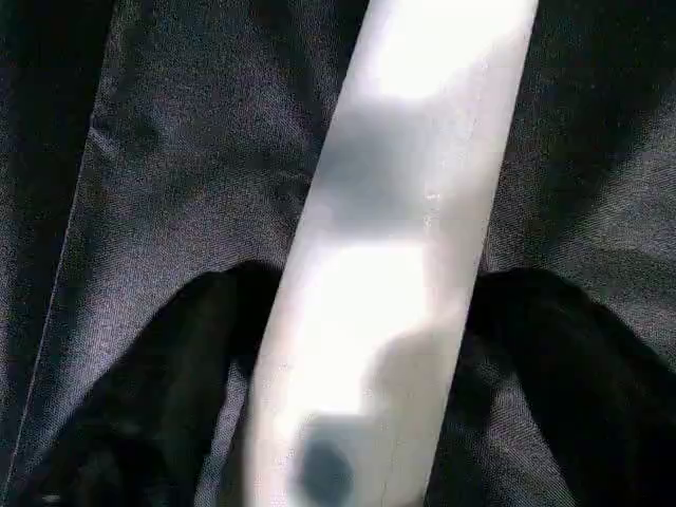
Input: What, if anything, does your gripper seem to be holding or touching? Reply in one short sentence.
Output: My dark fingers are on either side of a long white bar and seem to be gripping it.
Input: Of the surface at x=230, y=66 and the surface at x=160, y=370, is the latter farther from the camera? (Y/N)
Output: N
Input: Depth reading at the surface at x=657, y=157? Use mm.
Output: 94 mm
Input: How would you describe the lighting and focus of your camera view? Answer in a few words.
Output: Harsh glare, dark surroundings, somewhat blurry
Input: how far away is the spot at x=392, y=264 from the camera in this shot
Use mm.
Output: 69 mm
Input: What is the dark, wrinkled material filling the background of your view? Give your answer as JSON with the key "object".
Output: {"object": "dark fabric"}
